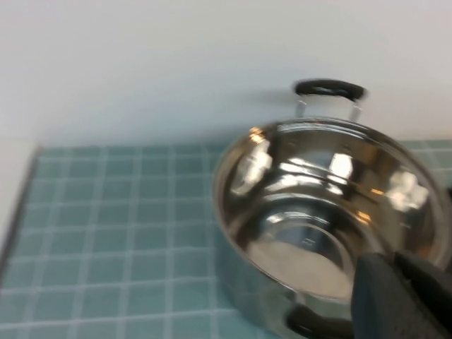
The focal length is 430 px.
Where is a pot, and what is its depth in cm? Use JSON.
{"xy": [314, 193], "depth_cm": 55.4}
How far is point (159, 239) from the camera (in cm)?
55.0
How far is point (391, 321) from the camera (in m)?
0.08
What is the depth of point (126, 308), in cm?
48.2
